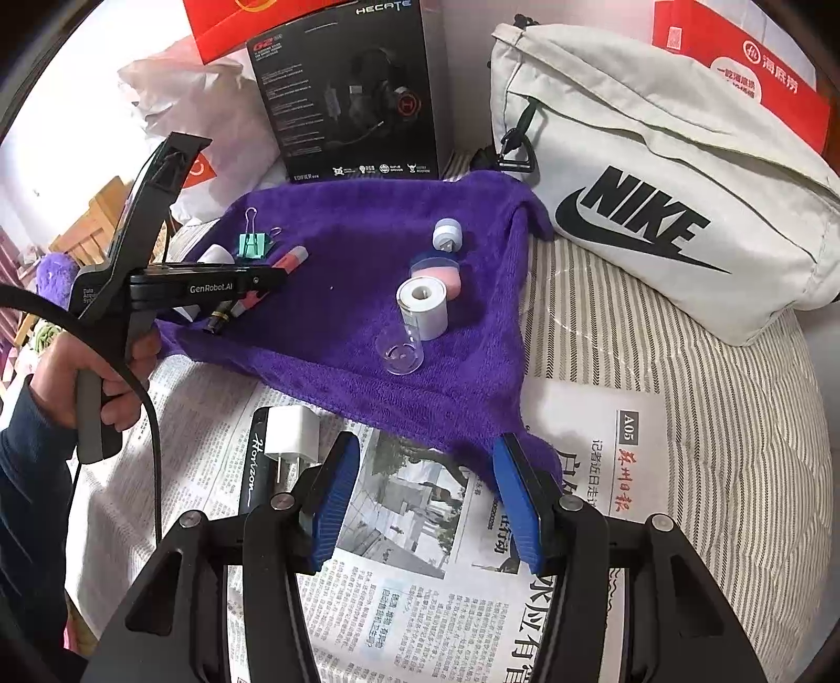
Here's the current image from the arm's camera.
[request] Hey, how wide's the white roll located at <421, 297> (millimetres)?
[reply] 27 mm
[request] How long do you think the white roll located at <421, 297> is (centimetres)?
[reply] 4.1 cm
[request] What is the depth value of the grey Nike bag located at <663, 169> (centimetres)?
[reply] 14.6 cm
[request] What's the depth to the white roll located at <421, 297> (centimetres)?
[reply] 20.2 cm
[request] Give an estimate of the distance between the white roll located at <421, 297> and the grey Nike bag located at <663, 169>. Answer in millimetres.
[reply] 194 mm
